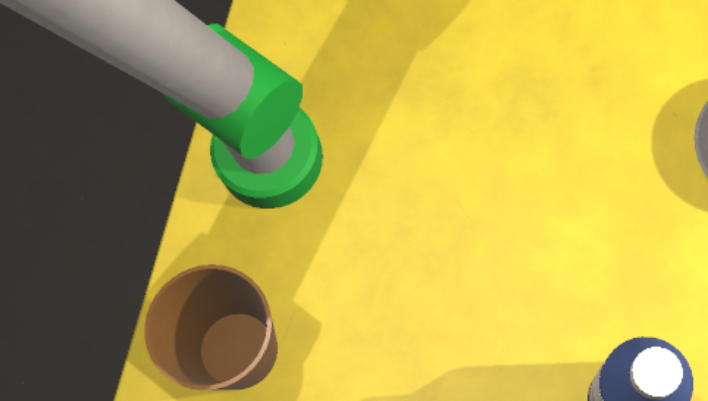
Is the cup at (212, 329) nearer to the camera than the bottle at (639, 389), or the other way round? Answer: the bottle
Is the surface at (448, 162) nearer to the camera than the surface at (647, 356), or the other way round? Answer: the surface at (647, 356)
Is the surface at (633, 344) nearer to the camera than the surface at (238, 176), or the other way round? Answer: the surface at (633, 344)
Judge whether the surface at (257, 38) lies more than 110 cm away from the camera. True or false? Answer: false
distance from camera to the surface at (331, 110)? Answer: roughly 84.0 cm
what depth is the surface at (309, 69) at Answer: roughly 85.4 cm
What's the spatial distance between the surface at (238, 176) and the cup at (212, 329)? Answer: roughly 11.6 cm
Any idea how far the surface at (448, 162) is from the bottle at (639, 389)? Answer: roughly 26.5 cm
